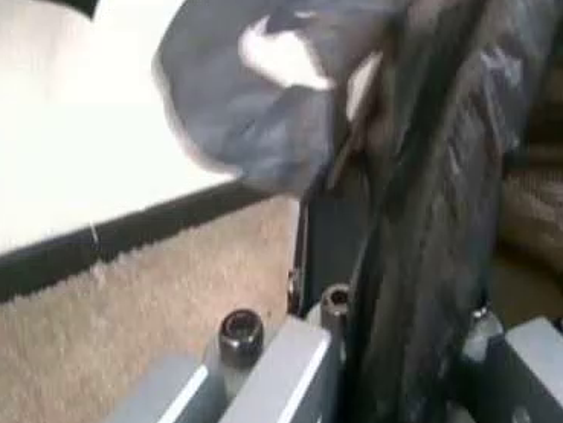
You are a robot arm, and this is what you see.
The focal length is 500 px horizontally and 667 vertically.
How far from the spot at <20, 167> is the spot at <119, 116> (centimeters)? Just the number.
10.3
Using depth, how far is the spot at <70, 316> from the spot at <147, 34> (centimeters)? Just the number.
27.2
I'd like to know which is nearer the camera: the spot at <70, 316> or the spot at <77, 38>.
spot at <77, 38>
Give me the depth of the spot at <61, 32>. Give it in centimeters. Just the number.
45.5
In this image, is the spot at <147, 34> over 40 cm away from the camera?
Yes.
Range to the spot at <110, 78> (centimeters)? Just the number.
51.8
